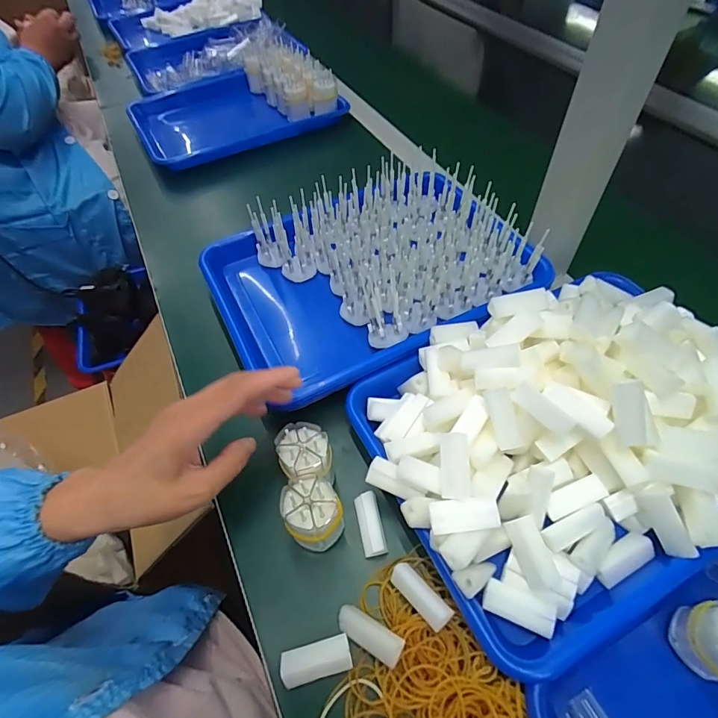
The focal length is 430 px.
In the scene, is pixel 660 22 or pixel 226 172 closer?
pixel 660 22

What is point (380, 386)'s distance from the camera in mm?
394

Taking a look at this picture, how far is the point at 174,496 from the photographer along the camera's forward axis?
274 mm

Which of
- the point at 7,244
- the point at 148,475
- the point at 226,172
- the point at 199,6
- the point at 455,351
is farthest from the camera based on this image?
the point at 199,6

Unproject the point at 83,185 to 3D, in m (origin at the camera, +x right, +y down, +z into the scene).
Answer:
(-0.584, -0.367, 0.907)

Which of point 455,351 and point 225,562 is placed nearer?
point 455,351

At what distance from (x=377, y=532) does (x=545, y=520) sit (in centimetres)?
12.6

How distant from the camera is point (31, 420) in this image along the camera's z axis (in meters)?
0.672

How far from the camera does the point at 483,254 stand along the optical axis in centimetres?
47.0

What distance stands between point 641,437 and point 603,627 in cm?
12.5

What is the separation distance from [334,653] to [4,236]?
1039 millimetres

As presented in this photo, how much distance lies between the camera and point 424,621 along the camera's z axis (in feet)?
0.955

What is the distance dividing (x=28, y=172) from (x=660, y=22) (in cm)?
104.3

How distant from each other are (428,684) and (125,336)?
31.69 inches

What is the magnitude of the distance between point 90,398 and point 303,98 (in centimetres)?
60.1

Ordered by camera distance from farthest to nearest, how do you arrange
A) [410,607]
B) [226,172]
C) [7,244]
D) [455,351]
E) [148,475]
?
[7,244], [226,172], [455,351], [410,607], [148,475]

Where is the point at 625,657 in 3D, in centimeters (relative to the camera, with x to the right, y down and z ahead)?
(17.9, 20.1, 28.9)

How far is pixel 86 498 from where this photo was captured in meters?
0.271

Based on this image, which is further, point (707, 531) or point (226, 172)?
point (226, 172)

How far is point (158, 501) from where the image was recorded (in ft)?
0.891

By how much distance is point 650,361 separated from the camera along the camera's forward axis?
31.2cm

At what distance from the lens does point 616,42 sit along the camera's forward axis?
1.042 ft

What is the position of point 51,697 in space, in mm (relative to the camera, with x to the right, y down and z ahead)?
(-145, 160, 203)
